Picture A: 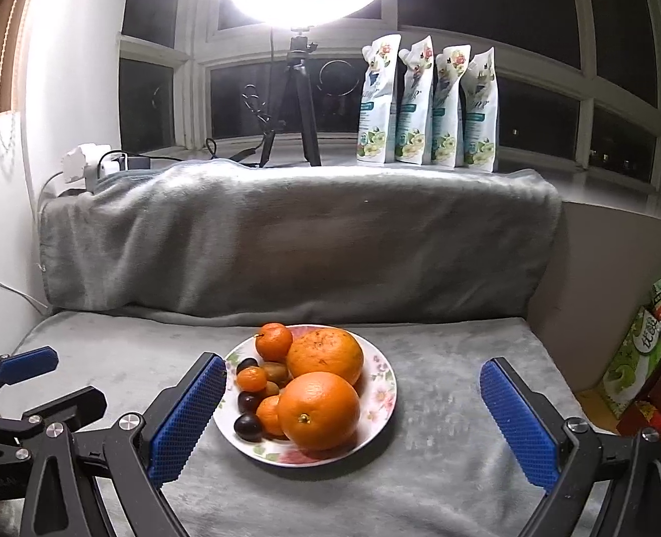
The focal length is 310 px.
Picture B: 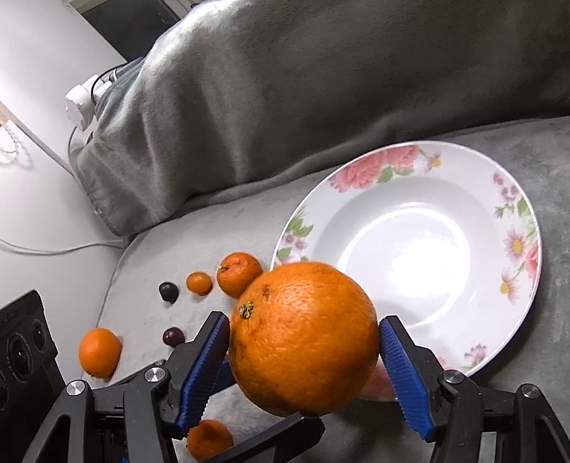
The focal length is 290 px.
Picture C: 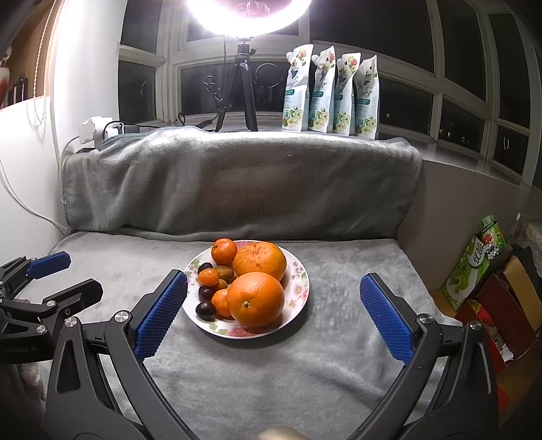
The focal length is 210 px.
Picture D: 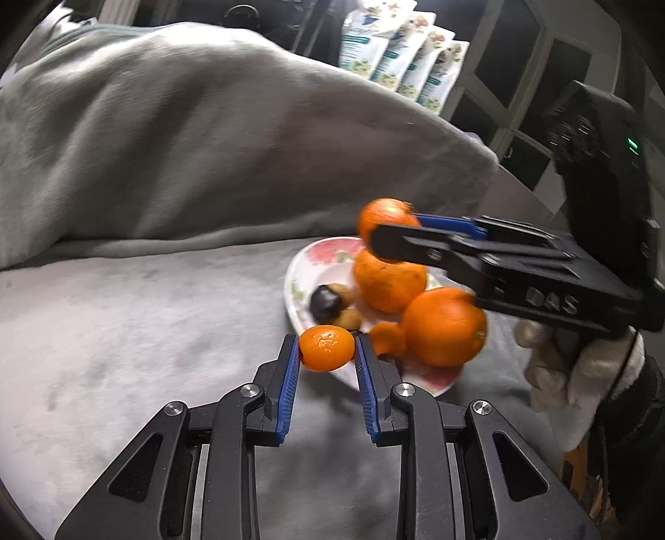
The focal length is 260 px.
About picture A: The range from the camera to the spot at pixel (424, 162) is 48.7 centimetres.
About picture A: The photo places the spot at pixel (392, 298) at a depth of 39.3 centimetres.
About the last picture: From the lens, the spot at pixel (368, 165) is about 27.0 centimetres away.
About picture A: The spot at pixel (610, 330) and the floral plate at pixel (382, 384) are 54.4 centimetres apart.
